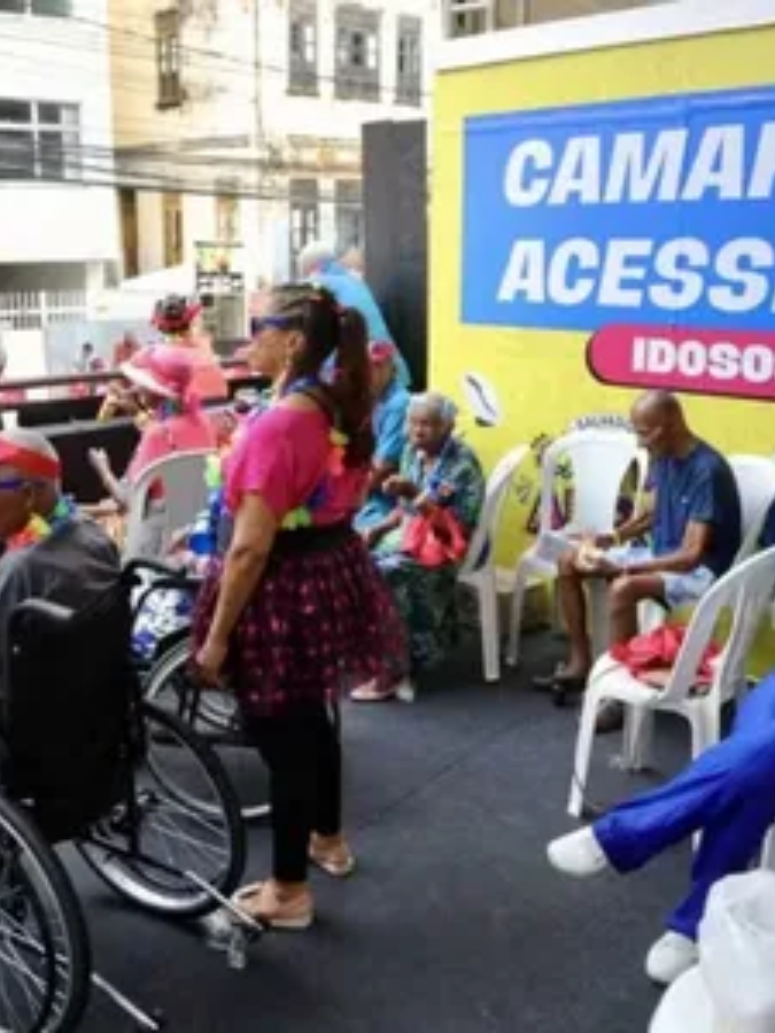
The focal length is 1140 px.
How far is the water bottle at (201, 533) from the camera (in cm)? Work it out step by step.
Edges: (210, 501), (200, 557)
True size ≈ 16.7 cm
Size in the image = √((210 − 200)² + (557 − 501)²) = 57 px
Distance from the camera = focal length × true size ÷ size in the image = 1140 × 16.7 ÷ 57 = 334.0 cm
